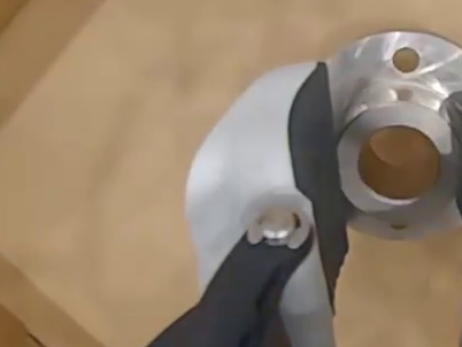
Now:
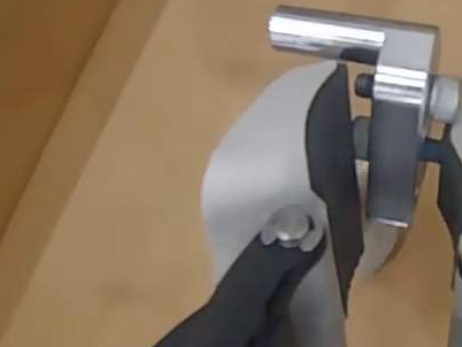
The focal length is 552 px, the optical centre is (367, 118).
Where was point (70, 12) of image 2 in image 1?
out of view
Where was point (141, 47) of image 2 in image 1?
out of view
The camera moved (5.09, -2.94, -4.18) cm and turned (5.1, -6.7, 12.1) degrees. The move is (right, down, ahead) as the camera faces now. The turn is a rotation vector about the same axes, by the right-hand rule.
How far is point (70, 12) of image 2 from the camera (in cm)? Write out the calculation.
In image 1: out of view, so can't triangulate
Estimated depth: about 18.3 cm
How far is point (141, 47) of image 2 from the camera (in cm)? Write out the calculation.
In image 1: out of view, so can't triangulate
Estimated depth: about 20.2 cm
